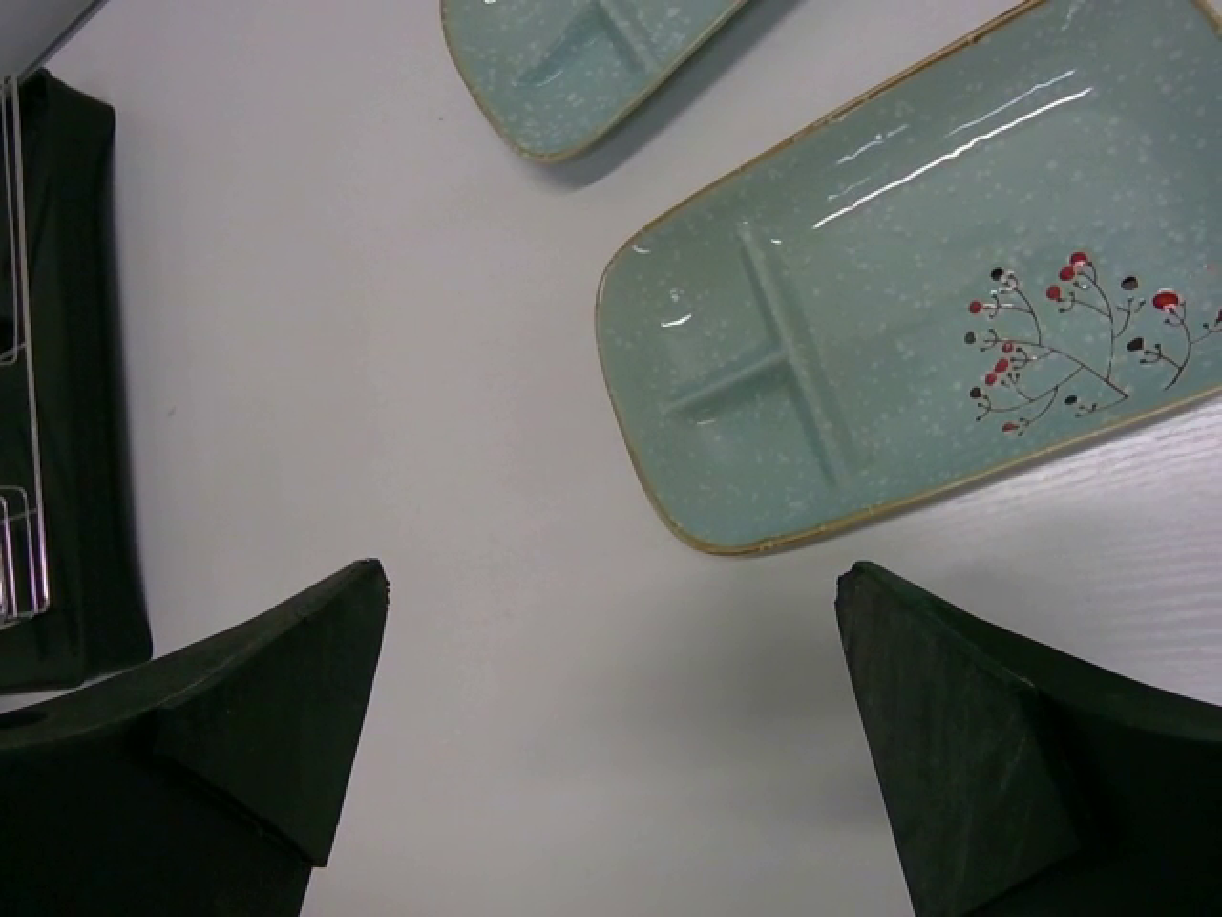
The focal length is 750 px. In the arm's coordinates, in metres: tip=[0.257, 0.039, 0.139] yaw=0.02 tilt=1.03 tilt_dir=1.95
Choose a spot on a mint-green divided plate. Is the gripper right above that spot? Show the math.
Mint-green divided plate: at (961, 281)
Where the gripper would land: (823, 551)
Gap right in the picture ≈ 0.053 m
Gap up in the picture ≈ 0.092 m
Picture right, in the arm's axes = (cos(yaw), sin(yaw)) = (cos(0.02), sin(0.02)) = (1.000, 0.020)
Picture up, in the arm's axes = (-sin(yaw), cos(yaw)) = (-0.020, 1.000)
Move = gap right × picture right + gap up × picture up = 0.053 × (1.000, 0.020) + 0.092 × (-0.020, 1.000) = (0.051, 0.093) m
Goal = tip + move = (0.257, 0.039) + (0.051, 0.093) = (0.308, 0.132) m
Length of the move = √(0.051² + 0.093²) = 0.106 m
Lined up (within 0.02 m)? 0.106 ≥ 0.02, so no
